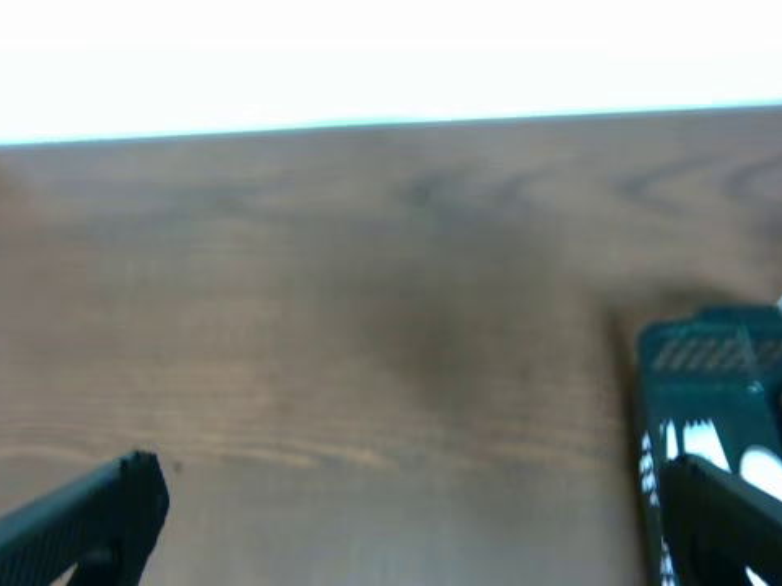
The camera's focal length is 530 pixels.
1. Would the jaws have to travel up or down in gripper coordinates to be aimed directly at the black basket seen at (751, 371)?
Shift down.
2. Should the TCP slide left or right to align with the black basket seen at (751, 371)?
Hmm, right.
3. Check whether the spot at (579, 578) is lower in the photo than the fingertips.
Yes.
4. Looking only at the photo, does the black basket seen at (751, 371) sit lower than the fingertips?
No.
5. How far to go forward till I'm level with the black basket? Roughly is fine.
I'd say 25 centimetres.
